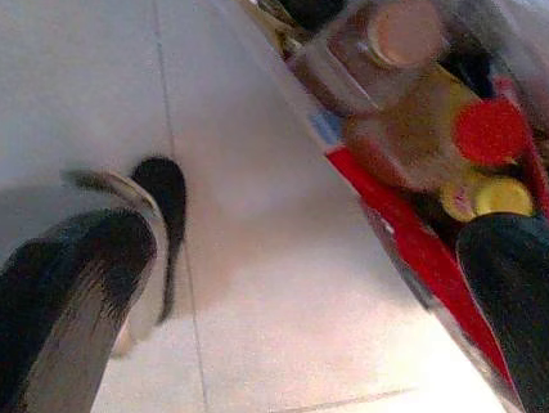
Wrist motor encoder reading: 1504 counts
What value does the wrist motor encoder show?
1504 counts
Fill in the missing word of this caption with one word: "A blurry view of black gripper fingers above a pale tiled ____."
floor
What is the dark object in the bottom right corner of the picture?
A black gripper finger
Compare the depth of the surface at (122, 246) and the surface at (374, 278). Which is farther? Reply in plain English.
The surface at (374, 278), by depth.
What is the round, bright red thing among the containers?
It looks like the red lid of a jar or bottle.
